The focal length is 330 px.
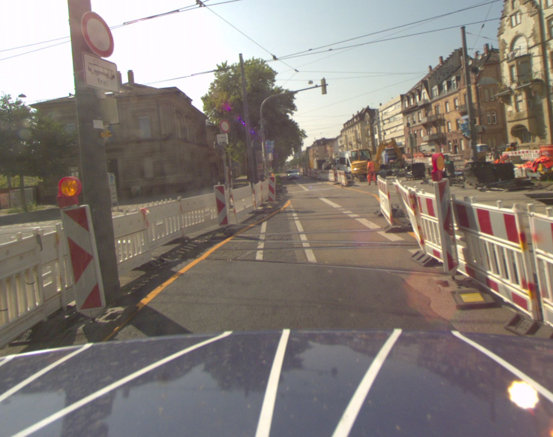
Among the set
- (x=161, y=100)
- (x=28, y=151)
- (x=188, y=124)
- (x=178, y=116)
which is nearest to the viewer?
(x=28, y=151)

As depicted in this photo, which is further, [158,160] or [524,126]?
[524,126]

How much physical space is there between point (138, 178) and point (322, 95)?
21716 millimetres

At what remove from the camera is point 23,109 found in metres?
24.2

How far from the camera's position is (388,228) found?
289 inches

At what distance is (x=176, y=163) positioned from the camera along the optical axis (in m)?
31.9

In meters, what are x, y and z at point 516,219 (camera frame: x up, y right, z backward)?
(-0.01, 5.83, -7.90)

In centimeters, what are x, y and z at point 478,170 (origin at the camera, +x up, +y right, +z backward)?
(206, 868, -1367)

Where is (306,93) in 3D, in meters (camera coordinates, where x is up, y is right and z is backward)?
(6.99, 1.69, -17.59)

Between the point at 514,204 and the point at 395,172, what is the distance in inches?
688

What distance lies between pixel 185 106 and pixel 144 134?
640 cm

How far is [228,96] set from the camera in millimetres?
40166

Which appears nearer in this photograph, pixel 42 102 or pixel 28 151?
pixel 28 151

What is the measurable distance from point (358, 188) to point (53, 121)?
25386mm

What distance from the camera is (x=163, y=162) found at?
31.9 m

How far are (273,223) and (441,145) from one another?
53.3m

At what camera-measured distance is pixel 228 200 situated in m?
10.2

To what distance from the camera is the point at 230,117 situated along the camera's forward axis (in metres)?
41.0

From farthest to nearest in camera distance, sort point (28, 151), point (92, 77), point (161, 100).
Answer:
point (161, 100) > point (28, 151) > point (92, 77)

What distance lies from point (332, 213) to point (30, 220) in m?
19.2

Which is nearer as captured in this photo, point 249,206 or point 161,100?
point 249,206

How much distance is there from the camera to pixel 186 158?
3523cm

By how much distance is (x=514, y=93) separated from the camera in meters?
36.8
